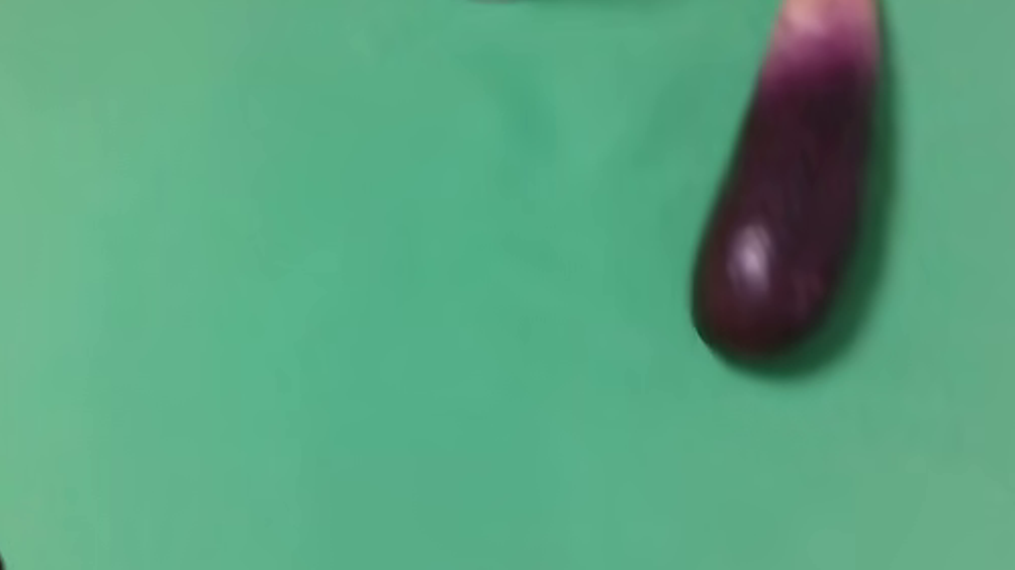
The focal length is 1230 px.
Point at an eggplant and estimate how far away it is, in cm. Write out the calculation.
Pixel: (791, 170)
Edges: (744, 115), (867, 156)
Size in the image = √((867 − 744)² + (156 − 115)²) = 130 px
Physical size ≈ 3.6 cm
Distance from the camera = focal length × physical size / size in the image = 1230 × 3.6 / 130 = 34.1 cm
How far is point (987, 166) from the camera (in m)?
0.38
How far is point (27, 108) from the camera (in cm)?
41.2
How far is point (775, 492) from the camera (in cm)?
34.7
